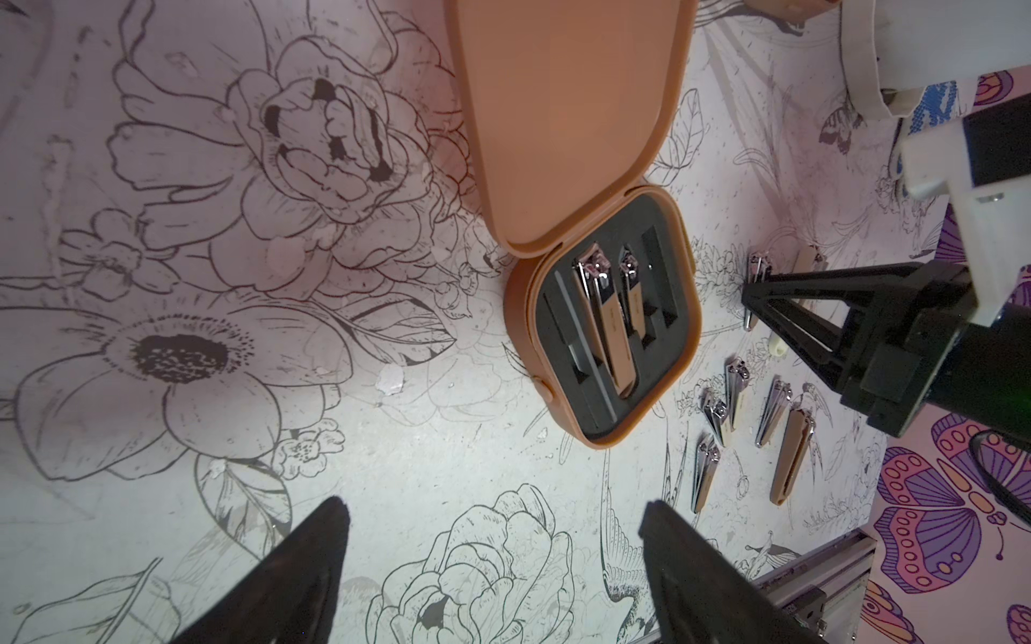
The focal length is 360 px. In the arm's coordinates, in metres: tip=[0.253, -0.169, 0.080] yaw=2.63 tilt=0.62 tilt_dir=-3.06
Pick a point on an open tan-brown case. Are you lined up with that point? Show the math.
Open tan-brown case: pixel (521, 335)
Spot straight below the gripper: (414, 421)
Offset right in the picture: about 0.045 m
Offset up in the picture: about 0.034 m
Picture right, in the arm's axes = (cos(yaw), sin(yaw)) = (cos(2.63), sin(2.63)) = (-0.872, 0.490)
Picture up, in the arm's axes = (-sin(yaw), cos(yaw)) = (-0.490, -0.872)
Move = offset right * picture right + offset up * picture up = 0.045 * (-0.872, 0.490) + 0.034 * (-0.490, -0.872) = (-0.056, -0.008) m
New position = tip + move = (0.253, -0.169) + (-0.056, -0.008) = (0.197, -0.177) m
Length of the move = sqrt((-0.056)^2 + (-0.008)^2) = 0.057 m
Lined up (within 0.02 m)? 0.057 >= 0.02, so no
